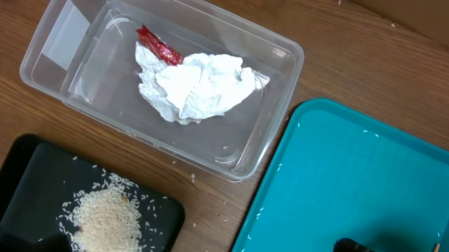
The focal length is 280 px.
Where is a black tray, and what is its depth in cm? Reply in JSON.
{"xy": [24, 185], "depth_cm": 42.2}
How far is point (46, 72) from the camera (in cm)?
37.1
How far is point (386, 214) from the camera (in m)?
0.419
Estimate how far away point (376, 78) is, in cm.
43.9
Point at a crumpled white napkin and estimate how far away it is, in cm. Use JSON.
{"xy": [197, 84], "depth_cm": 39.0}
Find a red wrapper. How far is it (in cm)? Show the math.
Position in the image: (157, 45)
Opposite edges: (136, 29), (179, 64)
Size in pixels = √((179 - 136)² + (64 - 29)²) = 55 px
Physical size ≈ 8.1 cm
Distance from the camera = focal length × physical size / size in pixels = 280 × 8.1 / 55 = 41.2 cm
